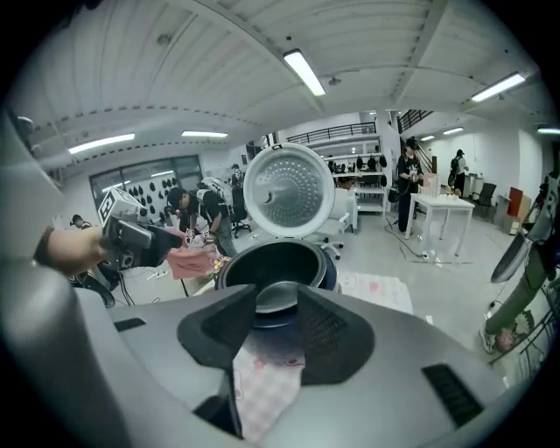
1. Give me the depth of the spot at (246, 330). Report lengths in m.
0.09 metres
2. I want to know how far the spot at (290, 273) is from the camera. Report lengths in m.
0.39 metres
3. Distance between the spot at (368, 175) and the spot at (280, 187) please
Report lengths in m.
3.28 metres
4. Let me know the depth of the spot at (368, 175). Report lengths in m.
2.68 metres
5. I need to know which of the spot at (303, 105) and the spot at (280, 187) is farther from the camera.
the spot at (303, 105)
